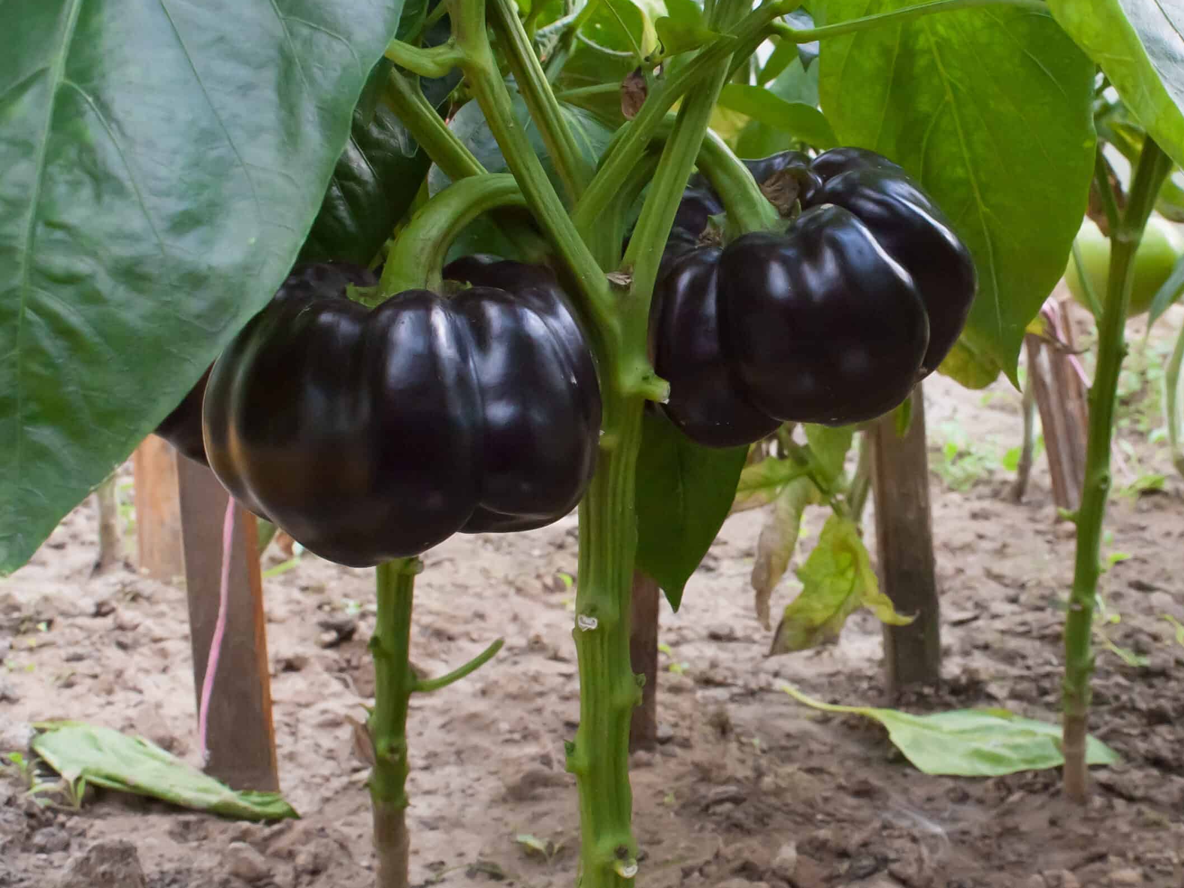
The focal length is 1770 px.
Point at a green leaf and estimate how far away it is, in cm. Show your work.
Pixel: (969, 738)
Edges: (783, 686), (1115, 761)
Size in pixels = sqrt((1115 - 783)^2 + (761 - 686)^2) = 340 px
Actual size ≈ 14.9 cm
Distance from the camera = focal length * actual size / size in pixels = 1770 * 14.9 / 340 = 77.6 cm
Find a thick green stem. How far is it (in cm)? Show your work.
Pixel: (1096, 459)
Edges: (1068, 792), (1148, 144)
Size in pixels = sqrt((1148 - 1068)^2 + (792 - 144)^2) = 653 px
Actual size ≈ 25.5 cm
Distance from the camera = focal length * actual size / size in pixels = 1770 * 25.5 / 653 = 69.1 cm
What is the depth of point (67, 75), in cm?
37.5
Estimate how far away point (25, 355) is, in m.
0.37
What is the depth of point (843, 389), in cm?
48.2
